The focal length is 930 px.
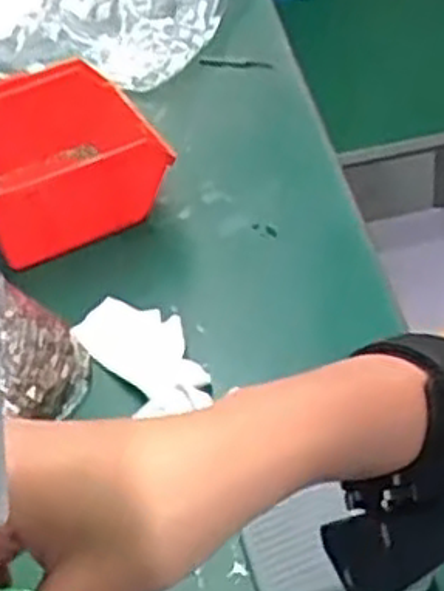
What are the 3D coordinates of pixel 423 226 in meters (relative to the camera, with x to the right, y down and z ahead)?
(0.324, -0.110, 1.503)

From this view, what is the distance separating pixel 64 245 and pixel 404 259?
94.6 cm

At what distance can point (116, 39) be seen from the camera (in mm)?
849

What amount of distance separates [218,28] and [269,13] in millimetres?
57

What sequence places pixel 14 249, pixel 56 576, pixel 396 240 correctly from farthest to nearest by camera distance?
pixel 396 240
pixel 14 249
pixel 56 576

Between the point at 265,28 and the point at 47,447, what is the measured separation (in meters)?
0.62

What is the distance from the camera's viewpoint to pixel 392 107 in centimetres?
134.8

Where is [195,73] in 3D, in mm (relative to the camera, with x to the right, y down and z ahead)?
(-21, -182, 800)

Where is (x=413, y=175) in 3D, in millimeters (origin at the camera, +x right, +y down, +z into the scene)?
(327, -202, 1603)

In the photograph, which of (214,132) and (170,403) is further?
(214,132)

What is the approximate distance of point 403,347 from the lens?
1.055 ft

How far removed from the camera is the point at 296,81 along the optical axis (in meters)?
0.75

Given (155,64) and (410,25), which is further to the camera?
(410,25)

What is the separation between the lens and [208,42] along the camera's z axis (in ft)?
2.63

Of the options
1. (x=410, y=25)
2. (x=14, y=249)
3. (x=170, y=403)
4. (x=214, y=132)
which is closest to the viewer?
(x=170, y=403)

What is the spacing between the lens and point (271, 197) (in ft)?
2.12

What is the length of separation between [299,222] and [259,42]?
0.797 feet

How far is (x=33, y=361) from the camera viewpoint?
0.52 meters

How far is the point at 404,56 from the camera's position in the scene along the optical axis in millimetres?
1266

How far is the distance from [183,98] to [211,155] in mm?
98

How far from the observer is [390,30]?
1.29 m

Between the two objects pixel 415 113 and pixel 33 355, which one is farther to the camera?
pixel 415 113

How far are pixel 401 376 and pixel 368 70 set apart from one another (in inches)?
42.36
